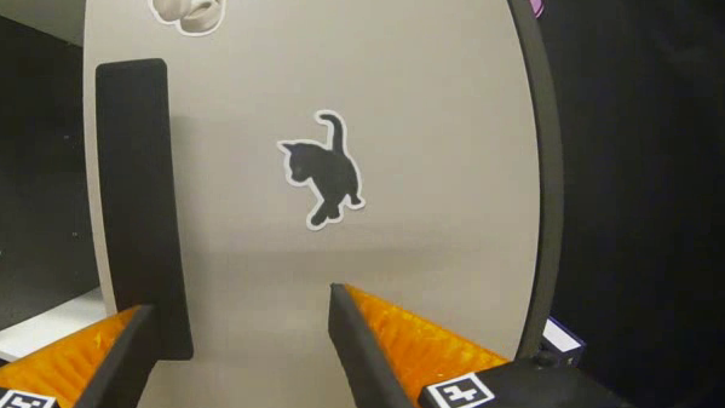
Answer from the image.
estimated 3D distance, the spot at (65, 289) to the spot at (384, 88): 519 millimeters
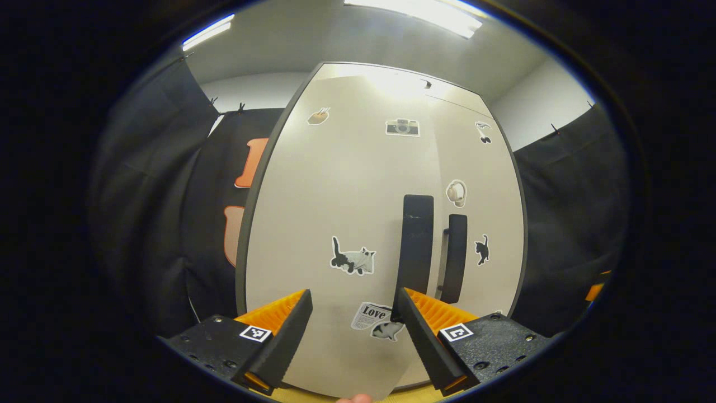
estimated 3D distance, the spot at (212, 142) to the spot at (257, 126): 301 millimeters
